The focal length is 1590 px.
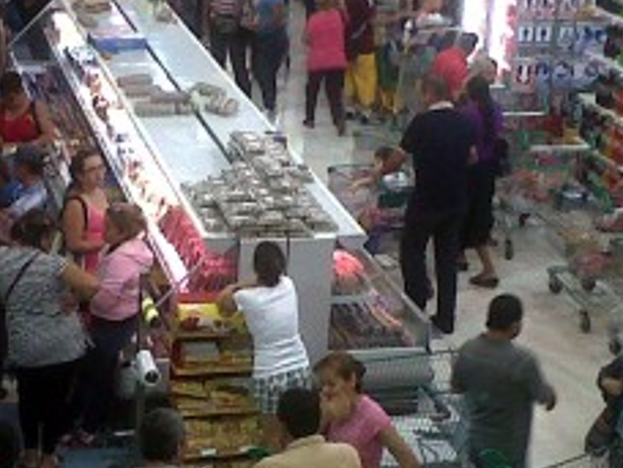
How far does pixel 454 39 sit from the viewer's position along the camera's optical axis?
13221mm

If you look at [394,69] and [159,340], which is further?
[394,69]

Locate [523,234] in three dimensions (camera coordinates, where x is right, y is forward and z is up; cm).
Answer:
(161, 1217, 0)

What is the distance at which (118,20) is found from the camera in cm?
1228

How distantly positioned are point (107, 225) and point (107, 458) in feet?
3.97

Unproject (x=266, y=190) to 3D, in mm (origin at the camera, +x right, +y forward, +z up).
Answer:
(-243, 8525, 234)

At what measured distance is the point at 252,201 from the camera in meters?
8.31

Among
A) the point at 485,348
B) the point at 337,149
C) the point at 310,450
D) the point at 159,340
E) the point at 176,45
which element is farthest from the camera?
the point at 337,149

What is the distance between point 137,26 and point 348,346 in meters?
4.65

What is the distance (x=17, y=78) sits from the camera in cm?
993

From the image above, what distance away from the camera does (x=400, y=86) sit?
45.4 ft

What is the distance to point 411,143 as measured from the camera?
9945mm

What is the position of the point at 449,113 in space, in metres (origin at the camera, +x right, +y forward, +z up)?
(0.85, 9.86, 0.74)

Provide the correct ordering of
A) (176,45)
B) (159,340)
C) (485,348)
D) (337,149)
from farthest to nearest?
(337,149) → (176,45) → (159,340) → (485,348)

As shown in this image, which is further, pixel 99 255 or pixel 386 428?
pixel 99 255

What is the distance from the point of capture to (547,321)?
35.0 ft

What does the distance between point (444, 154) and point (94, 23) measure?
3.51 metres

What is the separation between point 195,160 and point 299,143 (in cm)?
466

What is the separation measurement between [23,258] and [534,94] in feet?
21.5

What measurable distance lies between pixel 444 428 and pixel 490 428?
0.65 m

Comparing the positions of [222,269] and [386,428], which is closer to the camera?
[386,428]

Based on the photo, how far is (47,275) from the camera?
7.38 m

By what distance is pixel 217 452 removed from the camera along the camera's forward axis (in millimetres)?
7729
